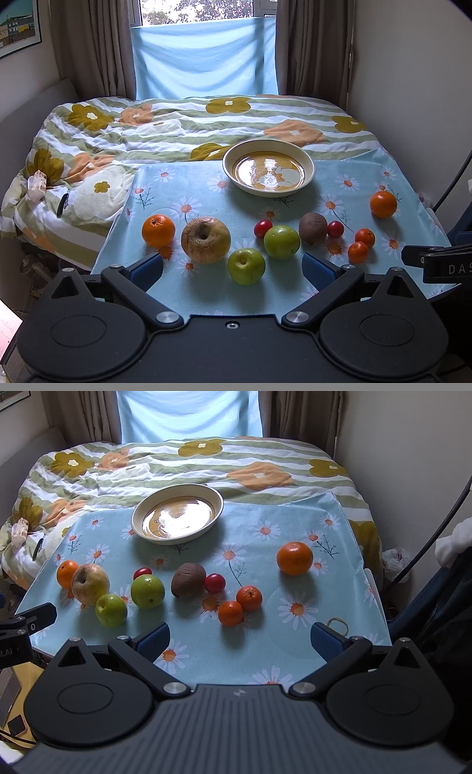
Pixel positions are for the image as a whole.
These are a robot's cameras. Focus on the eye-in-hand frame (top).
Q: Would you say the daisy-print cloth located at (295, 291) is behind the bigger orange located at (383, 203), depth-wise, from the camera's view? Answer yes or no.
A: No.
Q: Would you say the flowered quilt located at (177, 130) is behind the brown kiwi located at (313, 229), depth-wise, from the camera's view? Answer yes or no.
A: Yes.
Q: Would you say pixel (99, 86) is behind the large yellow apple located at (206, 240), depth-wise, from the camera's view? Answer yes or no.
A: Yes.
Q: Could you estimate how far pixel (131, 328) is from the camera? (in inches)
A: About 2.1 in.
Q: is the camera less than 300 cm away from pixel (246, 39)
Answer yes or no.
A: Yes.
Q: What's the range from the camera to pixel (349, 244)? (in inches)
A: It's about 13.6 in away.
